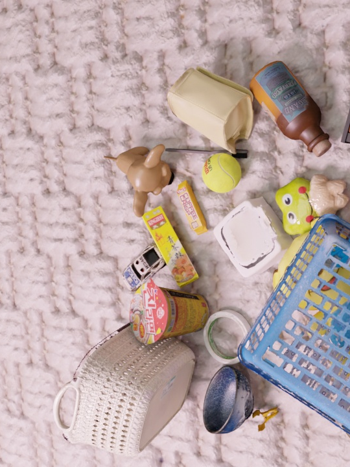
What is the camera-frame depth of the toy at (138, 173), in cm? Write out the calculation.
Edges: (107, 155), (141, 217)
Physical size across the view ≈ 12.4 cm
Size in pixels = √((141 − 107)² + (217 − 155)²) = 71 px
Focal length ≈ 590 px
Depth = focal length × physical size / size in pixels = 590 × 12.4 / 71 = 103.0 cm
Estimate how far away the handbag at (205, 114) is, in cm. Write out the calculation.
Edges: (174, 83), (250, 134)
Physical size across the view ≈ 14.9 cm
Size in pixels = √((250 − 174)² + (134 − 83)²) = 92 px
Depth = focal length × physical size / size in pixels = 590 × 14.9 / 92 = 95.6 cm
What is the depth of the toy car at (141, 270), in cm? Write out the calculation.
Edges: (125, 282), (160, 253)
Physical size across the view ≈ 8.3 cm
Size in pixels = √((160 − 125)² + (282 − 253)²) = 45 px
Depth = focal length × physical size / size in pixels = 590 × 8.3 / 45 = 108.8 cm
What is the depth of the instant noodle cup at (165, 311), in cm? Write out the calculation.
Edges: (129, 311), (209, 311)
Physical size across the view ≈ 13.7 cm
Size in pixels = 209 − 129 = 80 px
Depth = focal length × physical size / size in pixels = 590 × 13.7 / 80 = 101.0 cm
